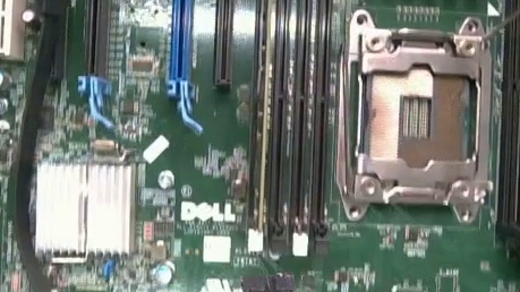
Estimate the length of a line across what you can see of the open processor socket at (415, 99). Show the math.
Actual size ~ 8.4 cm
Edge pixels: (413, 203), (417, 31)
Size in the image = sqrt((417 - 413)**2 + (203 - 31)**2) = 172 px
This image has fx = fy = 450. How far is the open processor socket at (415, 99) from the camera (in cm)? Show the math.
Distance = focal length * actual size / size in the image = 450 * 8.4 / 172 = 22.0 cm
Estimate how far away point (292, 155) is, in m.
0.22
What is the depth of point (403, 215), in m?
0.22
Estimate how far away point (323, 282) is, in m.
0.22
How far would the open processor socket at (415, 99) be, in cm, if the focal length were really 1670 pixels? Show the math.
Distance = focal length * actual size / size in the image = 1670 * 8.4 / 172 = 81.6 cm
